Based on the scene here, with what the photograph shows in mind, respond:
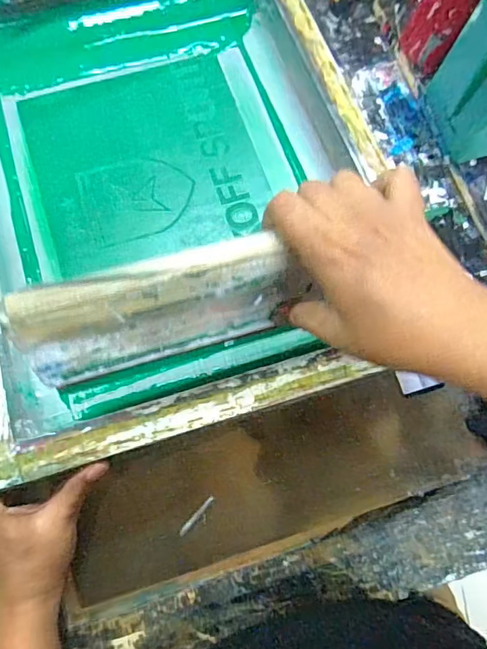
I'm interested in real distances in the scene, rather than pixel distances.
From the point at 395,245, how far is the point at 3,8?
487 mm

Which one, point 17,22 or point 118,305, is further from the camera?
point 17,22

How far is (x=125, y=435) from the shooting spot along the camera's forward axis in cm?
35.0

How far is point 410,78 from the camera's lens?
1.892 ft

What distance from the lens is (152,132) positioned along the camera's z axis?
1.661ft

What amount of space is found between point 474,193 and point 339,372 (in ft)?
0.926

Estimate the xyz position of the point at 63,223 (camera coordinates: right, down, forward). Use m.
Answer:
(-0.175, -0.096, 0.458)

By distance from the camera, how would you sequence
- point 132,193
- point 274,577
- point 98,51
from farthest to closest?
point 98,51 > point 132,193 > point 274,577

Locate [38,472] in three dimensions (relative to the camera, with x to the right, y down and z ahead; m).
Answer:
(-0.152, 0.110, 0.332)

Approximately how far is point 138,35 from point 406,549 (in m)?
0.598

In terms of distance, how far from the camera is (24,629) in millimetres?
328

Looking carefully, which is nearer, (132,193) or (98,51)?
(132,193)

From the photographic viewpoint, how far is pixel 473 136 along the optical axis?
0.502 m

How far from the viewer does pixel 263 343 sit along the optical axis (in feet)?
1.393

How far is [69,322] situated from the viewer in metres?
0.280

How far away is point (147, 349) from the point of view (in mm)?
334

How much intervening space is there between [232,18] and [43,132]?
9.76 inches

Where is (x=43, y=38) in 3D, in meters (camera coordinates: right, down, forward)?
(-0.213, -0.299, 0.516)

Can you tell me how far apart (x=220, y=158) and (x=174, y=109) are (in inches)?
3.01

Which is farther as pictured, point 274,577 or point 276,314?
point 274,577

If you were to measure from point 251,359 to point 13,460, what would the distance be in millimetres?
210

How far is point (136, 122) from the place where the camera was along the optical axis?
0.510m

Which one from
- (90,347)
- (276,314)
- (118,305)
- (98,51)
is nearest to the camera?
(118,305)
